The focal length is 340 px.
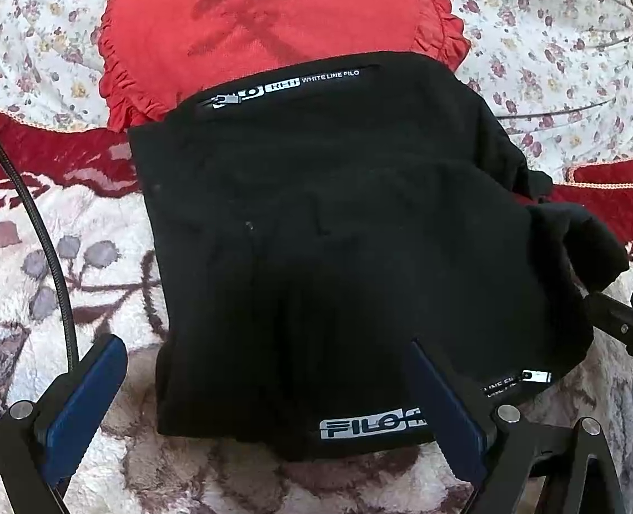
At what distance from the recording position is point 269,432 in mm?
144

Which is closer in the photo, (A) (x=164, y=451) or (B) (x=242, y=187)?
(A) (x=164, y=451)

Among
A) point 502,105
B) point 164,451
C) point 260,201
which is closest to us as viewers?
point 164,451

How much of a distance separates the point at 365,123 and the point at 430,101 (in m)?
0.079

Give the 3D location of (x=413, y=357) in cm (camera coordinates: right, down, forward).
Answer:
(3.2, 3.2, 10.5)

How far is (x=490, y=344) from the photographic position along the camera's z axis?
18.2 centimetres

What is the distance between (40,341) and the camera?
0.153 metres

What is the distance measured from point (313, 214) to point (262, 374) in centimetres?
10.5

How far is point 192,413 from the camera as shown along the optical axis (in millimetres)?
124

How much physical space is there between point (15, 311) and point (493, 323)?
0.980ft

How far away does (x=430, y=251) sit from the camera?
0.202 m

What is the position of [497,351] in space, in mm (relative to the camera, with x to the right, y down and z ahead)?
(112, 56, 182)

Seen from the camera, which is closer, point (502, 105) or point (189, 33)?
point (189, 33)

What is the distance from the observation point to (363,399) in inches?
6.26

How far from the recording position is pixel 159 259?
7.79 inches

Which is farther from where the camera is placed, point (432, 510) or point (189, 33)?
point (189, 33)

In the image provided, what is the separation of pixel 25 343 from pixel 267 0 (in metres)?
0.340

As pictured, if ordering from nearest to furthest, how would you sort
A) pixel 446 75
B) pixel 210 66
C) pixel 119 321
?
pixel 119 321 → pixel 210 66 → pixel 446 75

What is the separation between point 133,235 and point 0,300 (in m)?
0.111

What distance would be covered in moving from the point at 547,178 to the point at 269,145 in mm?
349

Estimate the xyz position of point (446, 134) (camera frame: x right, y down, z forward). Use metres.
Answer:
(0.137, -0.124, 0.320)

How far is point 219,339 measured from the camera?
14.8 cm

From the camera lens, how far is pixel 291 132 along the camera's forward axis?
11.20 inches
